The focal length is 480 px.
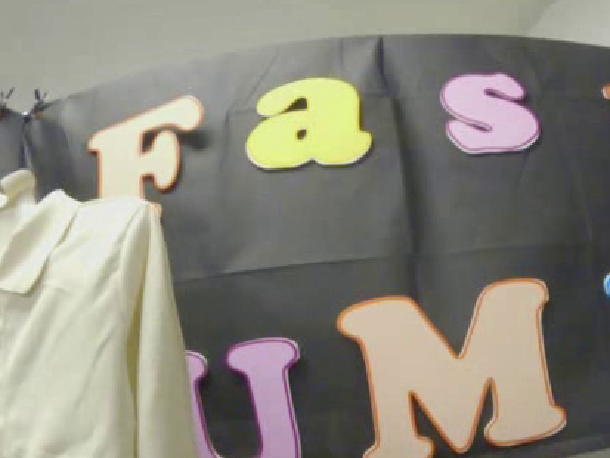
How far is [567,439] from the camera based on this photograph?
60.6 cm

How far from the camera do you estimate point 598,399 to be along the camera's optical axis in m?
0.623

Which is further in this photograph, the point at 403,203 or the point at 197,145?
the point at 197,145

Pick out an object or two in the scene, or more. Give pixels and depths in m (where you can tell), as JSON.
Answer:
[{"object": "cream shirt", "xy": [48, 421], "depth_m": 0.353}, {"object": "hanger", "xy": [11, 189]}]

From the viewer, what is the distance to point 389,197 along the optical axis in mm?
844

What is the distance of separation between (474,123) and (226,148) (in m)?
0.489

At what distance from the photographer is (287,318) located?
77.8 centimetres

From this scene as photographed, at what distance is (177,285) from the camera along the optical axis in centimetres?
84.1

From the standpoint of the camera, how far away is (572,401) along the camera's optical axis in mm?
631

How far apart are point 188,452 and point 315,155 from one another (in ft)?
2.181

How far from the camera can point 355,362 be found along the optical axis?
0.727 m

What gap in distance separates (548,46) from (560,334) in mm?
820

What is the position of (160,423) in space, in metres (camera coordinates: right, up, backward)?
(-0.134, -0.180, -0.370)

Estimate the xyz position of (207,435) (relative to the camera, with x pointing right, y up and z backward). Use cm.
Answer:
(-18.7, -39.4, -75.0)

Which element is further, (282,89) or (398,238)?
(282,89)

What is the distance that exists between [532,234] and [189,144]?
2.302 feet

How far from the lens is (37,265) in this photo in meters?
0.436

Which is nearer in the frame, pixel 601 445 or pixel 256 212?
pixel 601 445
